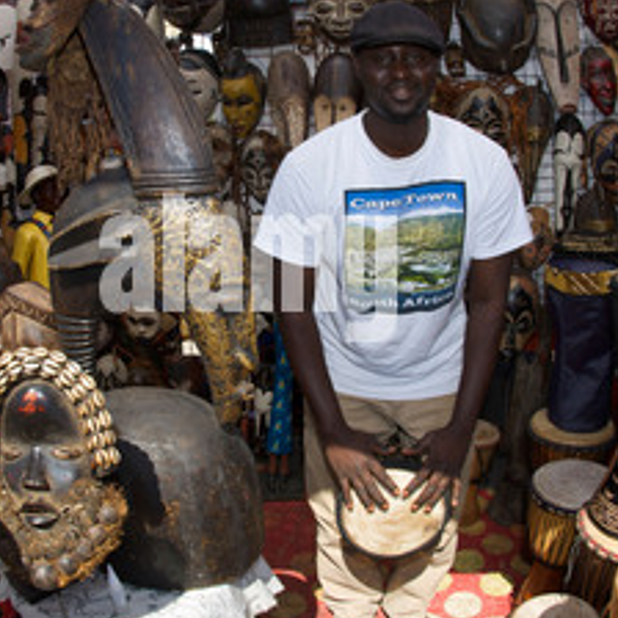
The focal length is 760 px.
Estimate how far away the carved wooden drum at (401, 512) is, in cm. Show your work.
Edges: (335, 513), (451, 513)
Actual size ≈ 31.5 cm
Size in pixels = 451 − 335 = 116 px
Depth = focal length × actual size / size in pixels = 760 × 31.5 / 116 = 206.4 cm
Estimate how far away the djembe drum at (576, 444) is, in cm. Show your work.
Edges: (528, 437), (615, 437)
Actual size ≈ 36.6 cm
Size in pixels = 615 − 528 = 87 px
Depth = focal length × actual size / size in pixels = 760 × 36.6 / 87 = 319.7 cm
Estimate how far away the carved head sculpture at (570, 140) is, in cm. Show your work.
Edges: (570, 112), (570, 161)
Actual size ≈ 28.2 cm
Size in pixels = 161 − 112 = 49 px
Depth = focal length × actual size / size in pixels = 760 × 28.2 / 49 = 437.4 cm
